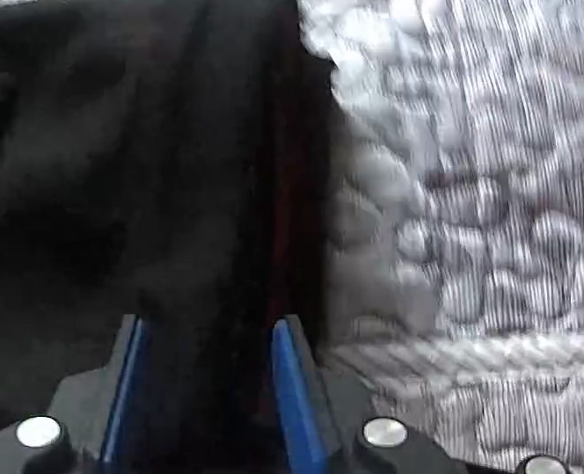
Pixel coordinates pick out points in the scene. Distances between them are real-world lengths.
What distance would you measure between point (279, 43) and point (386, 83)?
0.218ft

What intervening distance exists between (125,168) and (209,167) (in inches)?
1.15

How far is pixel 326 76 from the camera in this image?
22.3 cm

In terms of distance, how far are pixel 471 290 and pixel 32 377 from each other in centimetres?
16.5

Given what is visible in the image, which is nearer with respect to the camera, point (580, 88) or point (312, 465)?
point (312, 465)

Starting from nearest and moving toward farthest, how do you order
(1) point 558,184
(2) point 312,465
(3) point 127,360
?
(2) point 312,465, (3) point 127,360, (1) point 558,184

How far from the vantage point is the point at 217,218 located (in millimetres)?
168

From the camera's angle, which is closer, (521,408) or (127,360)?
(127,360)

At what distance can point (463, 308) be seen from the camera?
0.199 meters

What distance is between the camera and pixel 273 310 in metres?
0.183

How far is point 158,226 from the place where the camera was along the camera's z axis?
17.1 centimetres

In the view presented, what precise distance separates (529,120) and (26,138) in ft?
0.670

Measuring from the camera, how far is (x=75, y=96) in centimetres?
18.2

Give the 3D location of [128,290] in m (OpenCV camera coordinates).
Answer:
(-0.053, 0.018, 0.170)

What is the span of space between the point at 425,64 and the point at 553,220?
8.7cm

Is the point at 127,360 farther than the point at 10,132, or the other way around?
the point at 10,132

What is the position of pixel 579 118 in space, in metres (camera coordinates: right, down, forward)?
(0.127, -0.049, 0.209)

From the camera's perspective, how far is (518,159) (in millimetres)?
210

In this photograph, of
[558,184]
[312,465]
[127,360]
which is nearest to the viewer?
[312,465]

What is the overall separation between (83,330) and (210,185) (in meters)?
0.065

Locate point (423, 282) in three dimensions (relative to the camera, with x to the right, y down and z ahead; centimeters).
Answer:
(5.1, 1.8, 20.4)

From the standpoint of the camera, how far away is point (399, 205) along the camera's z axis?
8.41 inches

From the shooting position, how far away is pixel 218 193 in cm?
16.9
